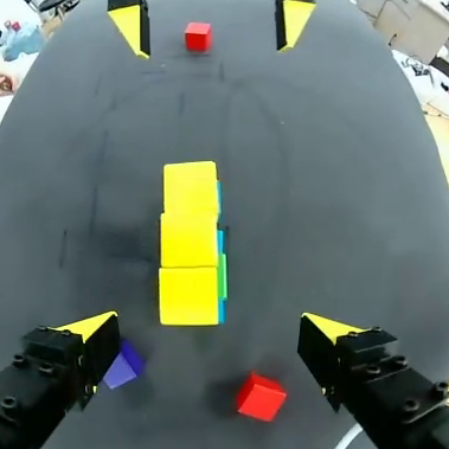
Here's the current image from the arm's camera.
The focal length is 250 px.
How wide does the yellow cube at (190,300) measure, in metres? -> 0.031 metres
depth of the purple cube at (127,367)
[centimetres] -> 17.3 centimetres
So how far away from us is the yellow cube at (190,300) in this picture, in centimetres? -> 12.7 centimetres
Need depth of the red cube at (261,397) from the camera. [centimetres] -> 16.4 centimetres
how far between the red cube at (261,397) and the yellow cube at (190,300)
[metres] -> 0.119 metres
